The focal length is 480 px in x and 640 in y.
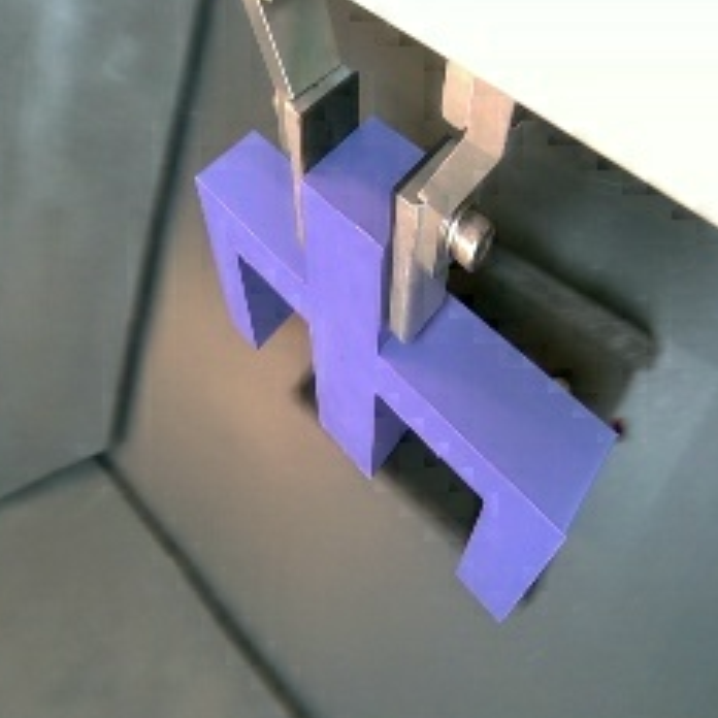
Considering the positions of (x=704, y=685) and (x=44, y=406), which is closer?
(x=704, y=685)

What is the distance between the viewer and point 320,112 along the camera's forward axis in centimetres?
13.0

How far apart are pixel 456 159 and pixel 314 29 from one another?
0.155ft

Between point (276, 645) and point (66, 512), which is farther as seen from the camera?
point (66, 512)

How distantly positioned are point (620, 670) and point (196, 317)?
0.263 metres

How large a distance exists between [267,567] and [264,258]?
172 mm

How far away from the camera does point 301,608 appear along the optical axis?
0.282 metres

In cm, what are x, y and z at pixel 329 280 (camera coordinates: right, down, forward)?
(-0.9, -1.8, 14.7)

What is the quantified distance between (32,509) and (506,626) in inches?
13.07

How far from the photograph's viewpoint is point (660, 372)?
0.188 meters

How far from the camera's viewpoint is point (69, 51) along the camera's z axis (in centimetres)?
26.5

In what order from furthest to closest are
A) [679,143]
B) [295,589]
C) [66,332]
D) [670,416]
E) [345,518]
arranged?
[66,332], [295,589], [345,518], [670,416], [679,143]

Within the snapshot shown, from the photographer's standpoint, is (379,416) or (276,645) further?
(276,645)

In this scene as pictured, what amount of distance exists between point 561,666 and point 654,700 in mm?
34

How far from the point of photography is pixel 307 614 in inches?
11.00

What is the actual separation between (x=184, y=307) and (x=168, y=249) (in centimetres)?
3.1

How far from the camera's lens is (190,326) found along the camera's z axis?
30.7 cm

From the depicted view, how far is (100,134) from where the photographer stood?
28.1 centimetres

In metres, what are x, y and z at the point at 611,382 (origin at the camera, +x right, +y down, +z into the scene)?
(0.098, 0.007, 0.192)

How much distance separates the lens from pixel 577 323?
0.520ft

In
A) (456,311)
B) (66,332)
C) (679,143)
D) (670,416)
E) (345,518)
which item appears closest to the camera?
(679,143)

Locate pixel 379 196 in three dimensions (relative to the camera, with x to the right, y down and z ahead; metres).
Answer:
(0.005, -0.033, 0.131)

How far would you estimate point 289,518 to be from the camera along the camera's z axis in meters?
0.281
